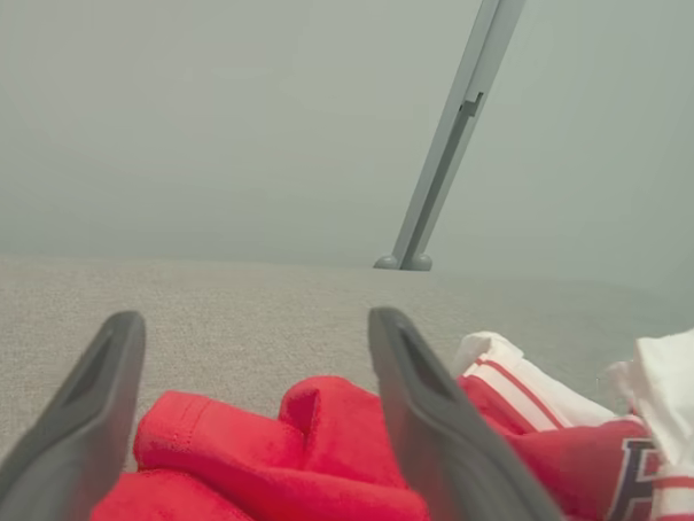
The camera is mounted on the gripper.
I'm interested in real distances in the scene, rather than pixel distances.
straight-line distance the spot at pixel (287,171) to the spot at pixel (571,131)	47.6 centimetres
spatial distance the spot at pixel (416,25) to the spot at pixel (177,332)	56.3 centimetres
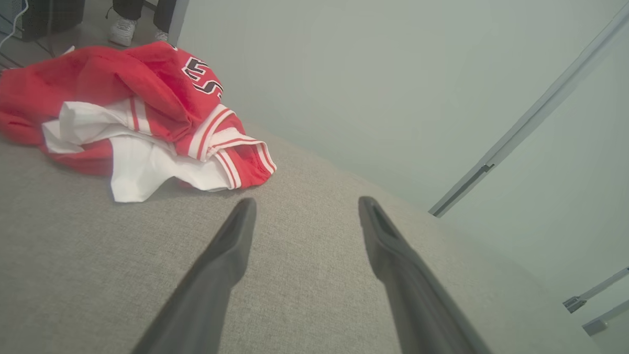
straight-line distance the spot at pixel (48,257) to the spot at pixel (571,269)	160.4 centimetres
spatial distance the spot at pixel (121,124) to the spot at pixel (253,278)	17.6 centimetres
